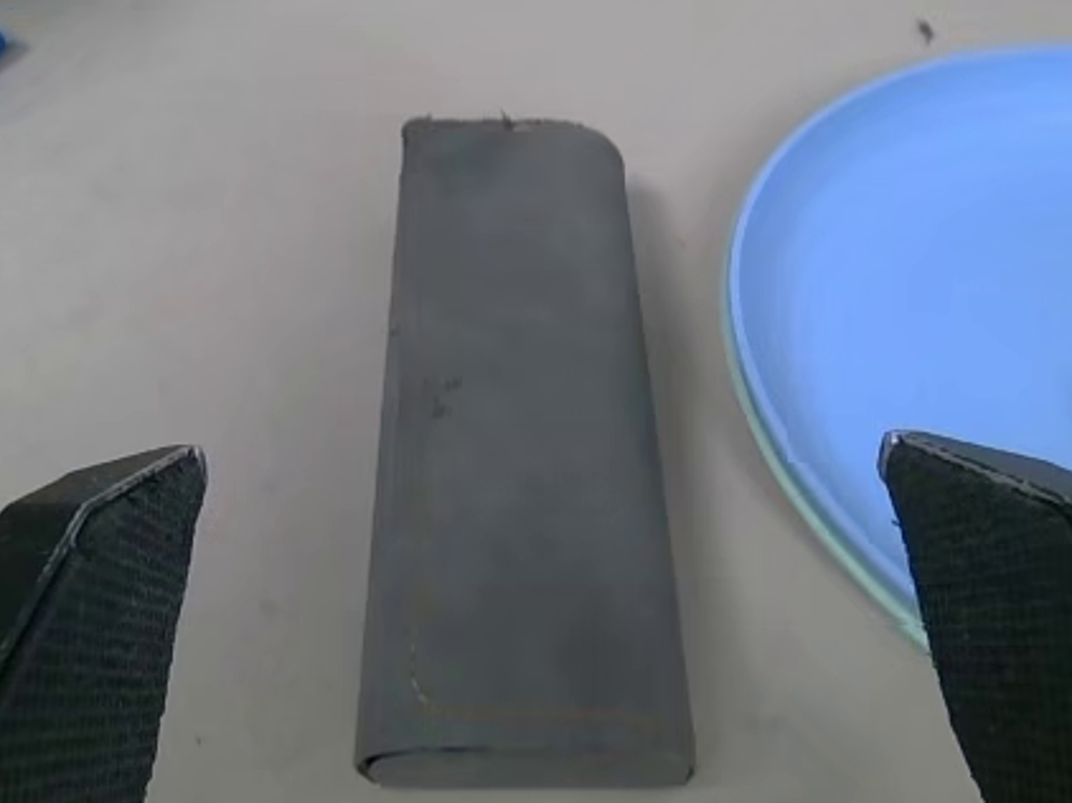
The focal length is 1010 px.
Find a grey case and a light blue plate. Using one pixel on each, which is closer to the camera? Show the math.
Grey case: pixel (522, 661), depth ≈ 18.3 cm
Light blue plate: pixel (1007, 250), depth ≈ 24.8 cm
Comparison: 18.3 < 24.8
Answer: grey case
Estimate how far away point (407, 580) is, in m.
0.20
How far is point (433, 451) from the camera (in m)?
0.21
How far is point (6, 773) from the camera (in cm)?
6.2
